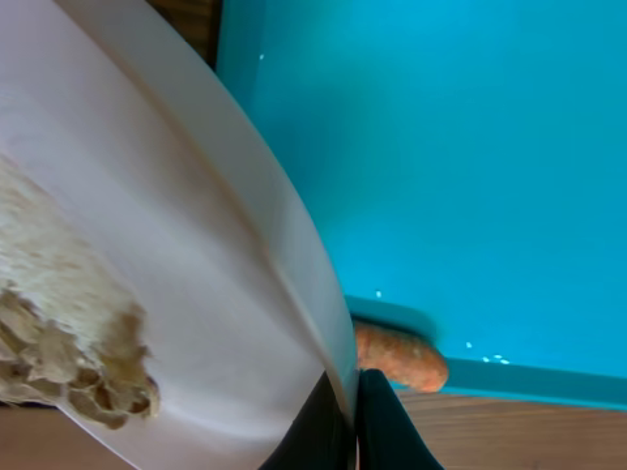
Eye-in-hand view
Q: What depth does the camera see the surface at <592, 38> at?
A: Around 172 mm.
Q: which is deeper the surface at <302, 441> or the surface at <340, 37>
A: The surface at <340, 37>.
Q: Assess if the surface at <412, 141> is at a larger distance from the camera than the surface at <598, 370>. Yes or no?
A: No.
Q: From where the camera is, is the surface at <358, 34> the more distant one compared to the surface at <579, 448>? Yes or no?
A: No.
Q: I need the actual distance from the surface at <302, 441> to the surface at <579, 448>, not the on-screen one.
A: Around 353 mm.
